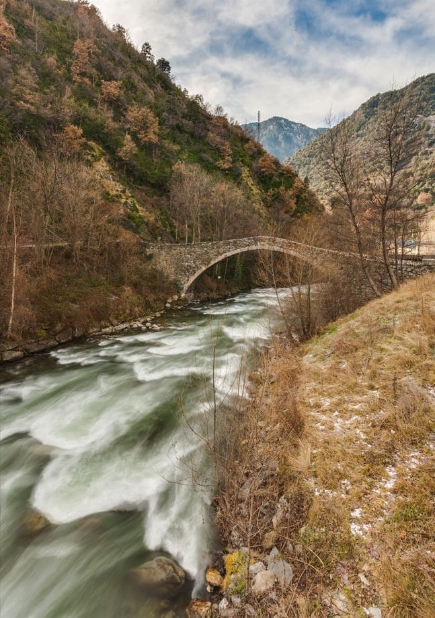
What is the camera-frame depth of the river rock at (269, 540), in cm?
350.0
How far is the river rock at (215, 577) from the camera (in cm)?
355.1
